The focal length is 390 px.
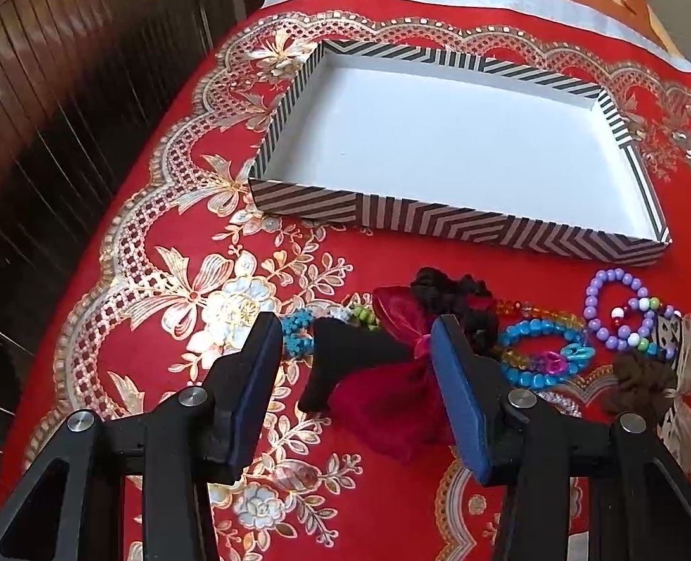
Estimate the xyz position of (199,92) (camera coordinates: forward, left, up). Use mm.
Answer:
(381, 167, 207)

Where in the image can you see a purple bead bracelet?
(617,309)

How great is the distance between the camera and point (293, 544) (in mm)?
179

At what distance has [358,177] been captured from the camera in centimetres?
30.5

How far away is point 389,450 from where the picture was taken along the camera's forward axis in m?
0.152

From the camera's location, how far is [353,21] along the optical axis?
40.7cm

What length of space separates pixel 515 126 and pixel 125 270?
0.374 metres

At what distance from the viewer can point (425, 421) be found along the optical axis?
0.511 ft

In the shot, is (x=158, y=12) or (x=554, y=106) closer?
(x=554, y=106)

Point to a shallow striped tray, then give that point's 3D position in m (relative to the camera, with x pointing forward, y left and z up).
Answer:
(427,218), at (0.255, -0.055, 0.041)

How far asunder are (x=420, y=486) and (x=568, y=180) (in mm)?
278

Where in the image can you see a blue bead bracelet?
(541, 356)

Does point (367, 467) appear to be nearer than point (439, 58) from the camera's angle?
Yes

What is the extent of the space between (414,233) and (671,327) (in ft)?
0.712

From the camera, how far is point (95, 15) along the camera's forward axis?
1.053 ft

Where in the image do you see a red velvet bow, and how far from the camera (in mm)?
(392, 404), 162 mm

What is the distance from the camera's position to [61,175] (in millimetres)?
351

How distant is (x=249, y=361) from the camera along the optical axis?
0.096 m

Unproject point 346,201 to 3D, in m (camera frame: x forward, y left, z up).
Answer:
(0.256, 0.000, 0.053)

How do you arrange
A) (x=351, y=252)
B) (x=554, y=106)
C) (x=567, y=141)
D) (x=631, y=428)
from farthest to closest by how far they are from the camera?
(x=554, y=106) > (x=567, y=141) > (x=351, y=252) > (x=631, y=428)

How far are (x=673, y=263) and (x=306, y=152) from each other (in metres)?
0.345
